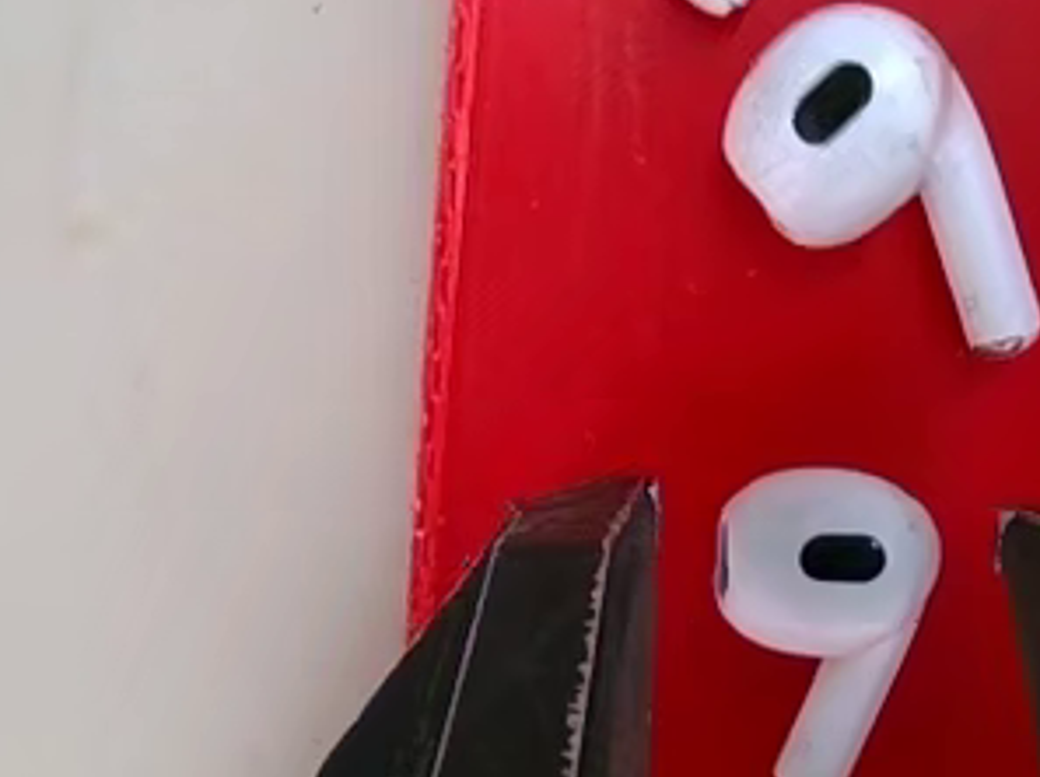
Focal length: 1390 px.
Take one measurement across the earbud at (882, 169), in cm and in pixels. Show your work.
Actual span: about 3.2 cm
Opposite edges: (782, 38), (1021, 349)
Span in the image = sqrt((1021 - 782)^2 + (349 - 38)^2) = 392 px
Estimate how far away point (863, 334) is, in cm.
11.6
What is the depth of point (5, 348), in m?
0.110
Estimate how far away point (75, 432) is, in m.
0.112
